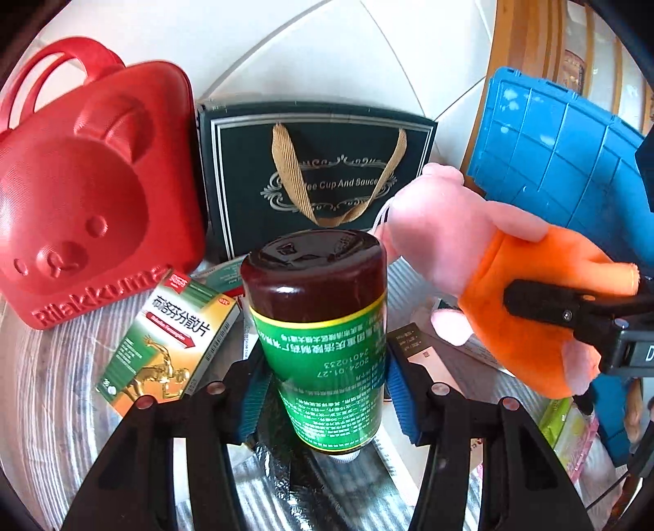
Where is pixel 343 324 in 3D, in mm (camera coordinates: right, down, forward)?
(6, 15, 76)

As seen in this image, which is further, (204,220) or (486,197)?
(486,197)

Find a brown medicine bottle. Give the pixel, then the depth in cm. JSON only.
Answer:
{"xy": [319, 319], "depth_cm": 7.3}

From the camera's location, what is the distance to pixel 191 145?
0.17 metres

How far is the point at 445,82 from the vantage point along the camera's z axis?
0.46 metres

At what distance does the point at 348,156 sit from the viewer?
0.24 meters

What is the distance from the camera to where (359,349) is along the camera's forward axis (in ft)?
0.27

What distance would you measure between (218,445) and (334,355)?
0.05 meters

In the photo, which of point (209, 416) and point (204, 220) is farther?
point (204, 220)

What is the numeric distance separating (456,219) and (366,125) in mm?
169

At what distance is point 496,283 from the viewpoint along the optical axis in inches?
4.08

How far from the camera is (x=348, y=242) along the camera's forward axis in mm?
95

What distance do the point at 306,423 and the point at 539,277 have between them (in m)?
0.13

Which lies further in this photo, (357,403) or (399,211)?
(399,211)

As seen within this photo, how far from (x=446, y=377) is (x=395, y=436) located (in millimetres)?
65

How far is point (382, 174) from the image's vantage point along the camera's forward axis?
258mm

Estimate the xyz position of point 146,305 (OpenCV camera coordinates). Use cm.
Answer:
(-16.3, 2.6, 18.7)

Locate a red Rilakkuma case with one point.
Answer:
[82,196]

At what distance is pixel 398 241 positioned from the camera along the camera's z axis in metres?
0.14
